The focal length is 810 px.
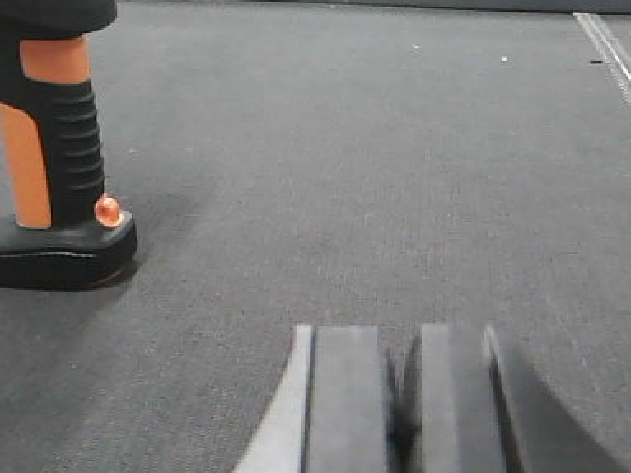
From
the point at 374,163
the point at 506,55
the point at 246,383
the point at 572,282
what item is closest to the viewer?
the point at 246,383

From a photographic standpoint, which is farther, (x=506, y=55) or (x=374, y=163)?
(x=506, y=55)

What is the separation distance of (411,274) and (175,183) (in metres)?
0.18

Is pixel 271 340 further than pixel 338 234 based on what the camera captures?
No

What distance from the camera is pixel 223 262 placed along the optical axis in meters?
0.45

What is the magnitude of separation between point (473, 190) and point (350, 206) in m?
0.08

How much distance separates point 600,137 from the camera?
0.59m

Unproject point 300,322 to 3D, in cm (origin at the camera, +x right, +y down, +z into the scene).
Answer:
(-0.7, 4.0, 39.5)

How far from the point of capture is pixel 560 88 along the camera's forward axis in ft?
2.25

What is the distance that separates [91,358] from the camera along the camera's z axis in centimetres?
37.6

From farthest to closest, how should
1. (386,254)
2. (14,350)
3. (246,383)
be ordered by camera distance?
(386,254) > (14,350) > (246,383)

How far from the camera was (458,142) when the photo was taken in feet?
1.92

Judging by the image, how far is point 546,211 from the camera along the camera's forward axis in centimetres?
48.6

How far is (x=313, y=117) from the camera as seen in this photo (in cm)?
63.5

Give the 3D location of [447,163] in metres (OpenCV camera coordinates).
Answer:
(0.090, -0.049, 0.553)

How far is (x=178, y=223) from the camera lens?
48.7 cm

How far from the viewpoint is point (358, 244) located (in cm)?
45.8

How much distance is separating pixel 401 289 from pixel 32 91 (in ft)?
0.65

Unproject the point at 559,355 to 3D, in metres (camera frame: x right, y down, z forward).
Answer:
(0.109, 0.053, 0.365)

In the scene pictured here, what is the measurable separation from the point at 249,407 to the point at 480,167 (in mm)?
271

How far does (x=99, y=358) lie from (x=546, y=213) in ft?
0.87

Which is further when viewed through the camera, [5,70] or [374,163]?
[374,163]

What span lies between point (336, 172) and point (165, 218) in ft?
0.39
